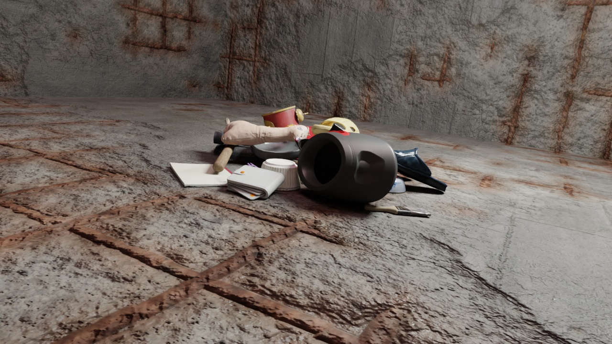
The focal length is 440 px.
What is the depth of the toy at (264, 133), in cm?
133.6
